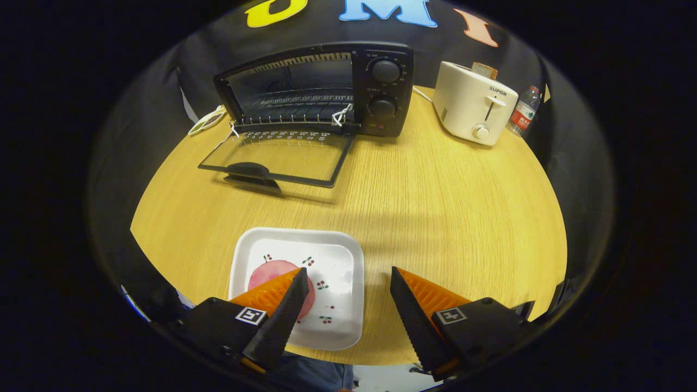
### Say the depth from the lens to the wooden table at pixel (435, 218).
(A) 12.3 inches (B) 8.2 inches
B

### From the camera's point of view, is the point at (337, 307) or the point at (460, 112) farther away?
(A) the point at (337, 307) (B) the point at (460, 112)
B

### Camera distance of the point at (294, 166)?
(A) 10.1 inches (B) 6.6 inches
A

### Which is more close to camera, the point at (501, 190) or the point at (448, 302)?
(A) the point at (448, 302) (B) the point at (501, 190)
A

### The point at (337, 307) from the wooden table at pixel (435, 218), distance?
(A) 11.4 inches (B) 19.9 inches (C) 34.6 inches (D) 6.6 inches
D

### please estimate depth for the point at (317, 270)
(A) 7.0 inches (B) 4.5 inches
A

